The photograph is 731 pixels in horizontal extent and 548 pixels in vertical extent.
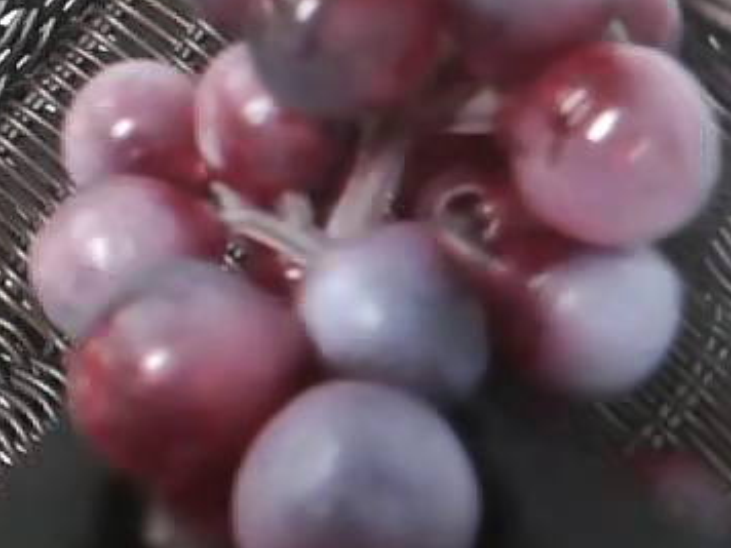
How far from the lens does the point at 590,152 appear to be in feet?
0.321

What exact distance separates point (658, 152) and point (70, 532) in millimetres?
62

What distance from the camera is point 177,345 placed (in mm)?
83

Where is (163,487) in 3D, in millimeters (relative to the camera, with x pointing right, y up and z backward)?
(-17, -18, -85)

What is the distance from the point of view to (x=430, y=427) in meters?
0.082

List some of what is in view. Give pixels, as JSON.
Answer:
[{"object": "grape", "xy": [389, 218]}]

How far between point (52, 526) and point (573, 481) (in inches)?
1.67

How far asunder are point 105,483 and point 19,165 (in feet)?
0.719

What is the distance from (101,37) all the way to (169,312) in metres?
0.218

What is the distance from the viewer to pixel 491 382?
0.103m

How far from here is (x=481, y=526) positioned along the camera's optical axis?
8.1 cm

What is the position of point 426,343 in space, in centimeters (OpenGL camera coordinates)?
(0.5, -0.6, -9.2)

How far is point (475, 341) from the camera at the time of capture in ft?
0.317

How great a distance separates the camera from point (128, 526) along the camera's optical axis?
0.084m

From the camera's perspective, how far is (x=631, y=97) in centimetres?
9.8
